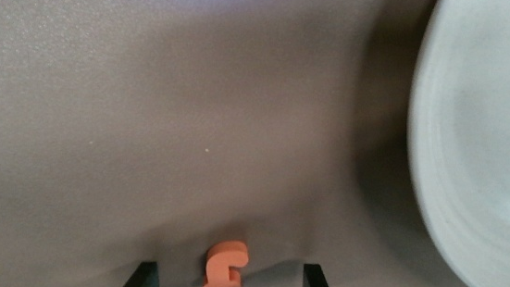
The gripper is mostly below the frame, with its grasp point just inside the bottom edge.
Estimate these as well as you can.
**Question:** In tool terms, how much left/right and up/down until the tool tip points at the beige plate seen at (487, 140)? No need to be exact. Write numbers in words.
**Answer:** right four inches; up three inches

